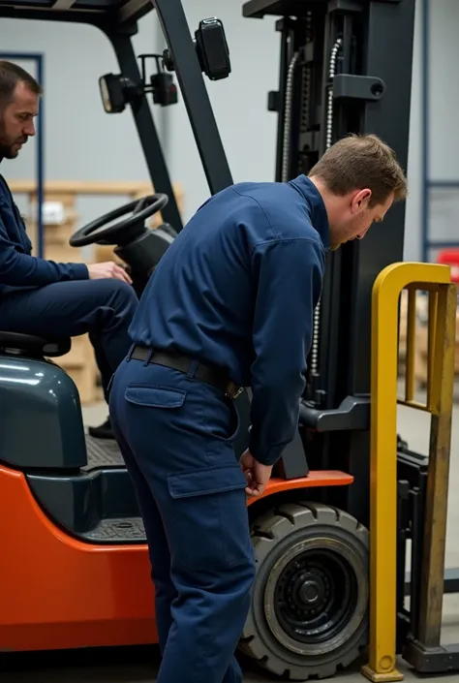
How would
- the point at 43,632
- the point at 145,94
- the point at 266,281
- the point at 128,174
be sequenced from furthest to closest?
1. the point at 128,174
2. the point at 145,94
3. the point at 43,632
4. the point at 266,281

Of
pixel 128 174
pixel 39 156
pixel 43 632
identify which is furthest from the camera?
pixel 128 174

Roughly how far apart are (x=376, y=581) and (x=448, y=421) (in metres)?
0.61

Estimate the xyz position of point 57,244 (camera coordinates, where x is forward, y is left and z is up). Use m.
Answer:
(17.50, 1.55, 0.87)

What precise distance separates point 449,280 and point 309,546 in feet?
3.41

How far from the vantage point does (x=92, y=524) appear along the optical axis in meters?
6.45

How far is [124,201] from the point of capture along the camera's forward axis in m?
20.7

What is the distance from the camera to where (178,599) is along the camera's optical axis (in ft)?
16.8

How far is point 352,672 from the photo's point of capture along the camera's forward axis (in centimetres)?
694

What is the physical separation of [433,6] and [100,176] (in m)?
5.00

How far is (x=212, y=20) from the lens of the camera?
6.00m

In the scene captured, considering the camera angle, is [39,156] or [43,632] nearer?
[43,632]

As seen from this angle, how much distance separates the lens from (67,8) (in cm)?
793

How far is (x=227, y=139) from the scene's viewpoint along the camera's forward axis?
21.5 m

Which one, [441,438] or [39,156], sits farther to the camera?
[39,156]

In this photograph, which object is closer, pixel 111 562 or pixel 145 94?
pixel 111 562

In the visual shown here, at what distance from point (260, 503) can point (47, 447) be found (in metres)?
1.08

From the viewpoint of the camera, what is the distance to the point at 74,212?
1924 cm

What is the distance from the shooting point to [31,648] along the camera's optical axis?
6326 mm

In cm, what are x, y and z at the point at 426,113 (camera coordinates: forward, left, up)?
(2294, -232, 268)

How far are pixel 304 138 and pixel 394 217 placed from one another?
625 mm

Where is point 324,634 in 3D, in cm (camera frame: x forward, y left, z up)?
(684, -34, -103)

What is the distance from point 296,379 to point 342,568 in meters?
2.02
